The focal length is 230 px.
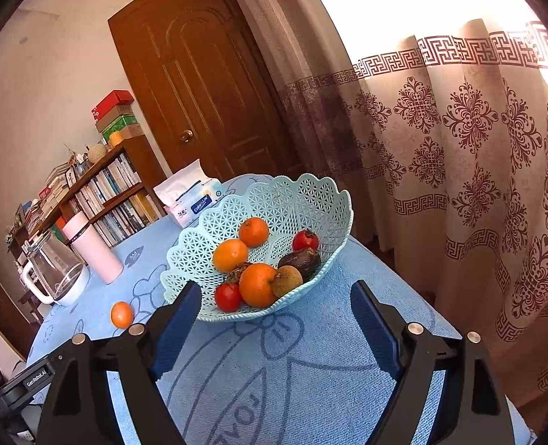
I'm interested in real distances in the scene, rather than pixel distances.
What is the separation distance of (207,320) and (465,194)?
0.450 m

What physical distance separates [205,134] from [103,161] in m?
0.639

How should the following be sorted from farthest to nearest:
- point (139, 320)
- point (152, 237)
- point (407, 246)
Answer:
point (407, 246), point (152, 237), point (139, 320)

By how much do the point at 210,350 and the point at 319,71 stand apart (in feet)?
2.945

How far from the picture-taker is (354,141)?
32.93 inches

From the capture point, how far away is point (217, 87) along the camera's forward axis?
108.9 cm

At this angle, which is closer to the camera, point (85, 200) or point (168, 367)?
point (168, 367)

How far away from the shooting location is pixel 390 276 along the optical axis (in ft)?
0.587

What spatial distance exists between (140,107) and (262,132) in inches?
31.34

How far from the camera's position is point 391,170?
21.31 inches

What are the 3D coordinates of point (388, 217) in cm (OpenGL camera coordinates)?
(50.3, 2.2, -89.3)

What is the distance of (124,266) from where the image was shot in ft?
1.391

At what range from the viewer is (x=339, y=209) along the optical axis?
224 millimetres

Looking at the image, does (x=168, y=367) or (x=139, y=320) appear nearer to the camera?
(x=168, y=367)

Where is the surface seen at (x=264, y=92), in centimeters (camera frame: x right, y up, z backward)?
(-5.4, 74.6, -112.7)

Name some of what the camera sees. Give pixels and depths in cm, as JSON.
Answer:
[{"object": "fruit basket", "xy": [306, 204], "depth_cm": 28.3}]

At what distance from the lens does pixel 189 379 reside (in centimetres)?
15.7

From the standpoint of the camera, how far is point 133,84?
0.997 metres
